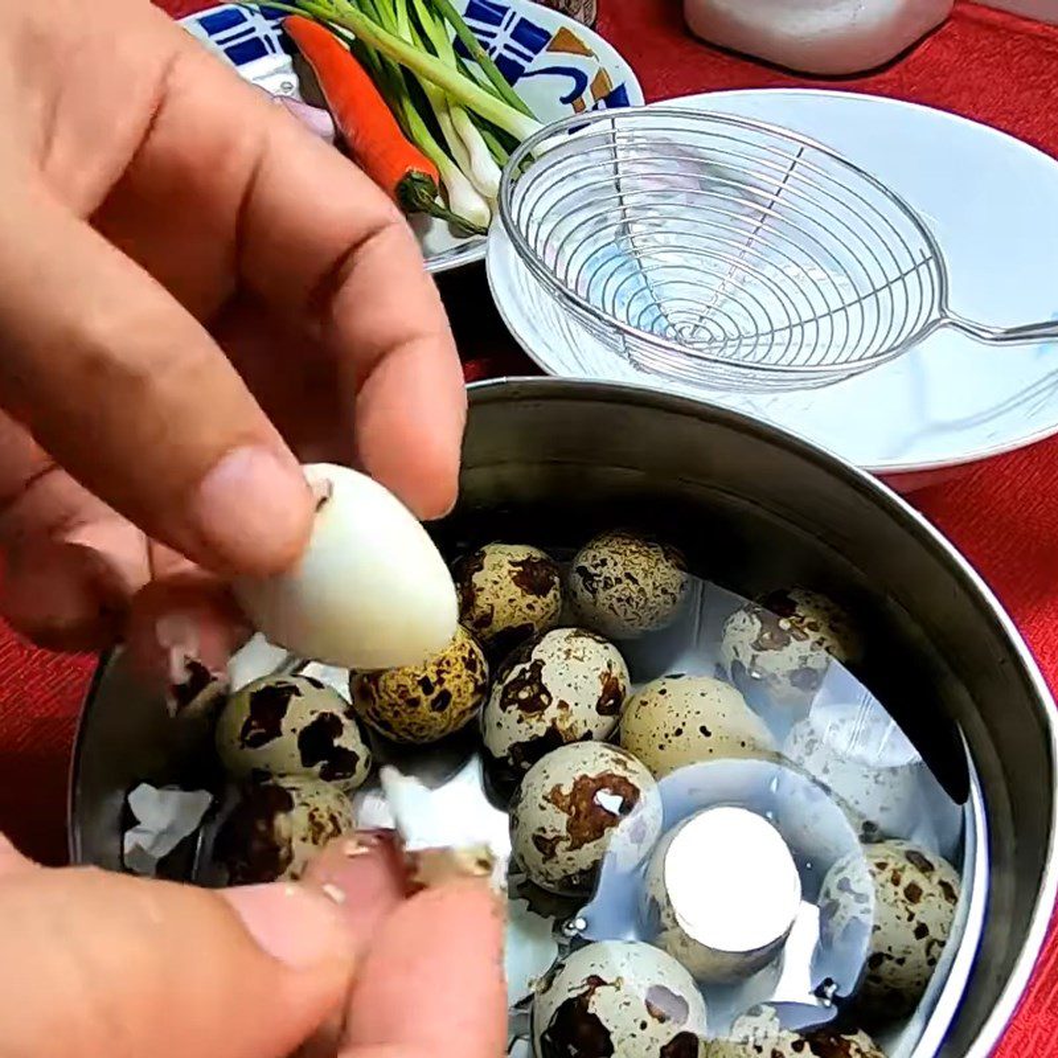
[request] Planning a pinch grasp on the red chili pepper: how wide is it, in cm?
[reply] 1.2 cm
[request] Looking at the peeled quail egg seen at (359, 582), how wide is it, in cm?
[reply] 2.4 cm
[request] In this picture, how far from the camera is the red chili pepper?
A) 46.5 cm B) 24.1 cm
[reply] A
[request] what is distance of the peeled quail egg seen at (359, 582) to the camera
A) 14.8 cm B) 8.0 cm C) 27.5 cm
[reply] C
